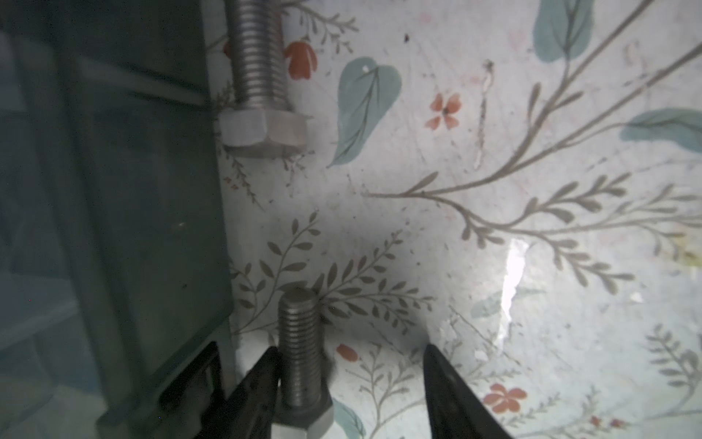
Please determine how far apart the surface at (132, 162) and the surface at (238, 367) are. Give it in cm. roughly 9.5 cm
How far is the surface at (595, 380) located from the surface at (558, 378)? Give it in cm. Approximately 1.1 cm.
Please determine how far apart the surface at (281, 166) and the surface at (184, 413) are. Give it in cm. I'd say 8.1 cm.
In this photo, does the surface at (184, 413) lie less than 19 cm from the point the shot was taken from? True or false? True
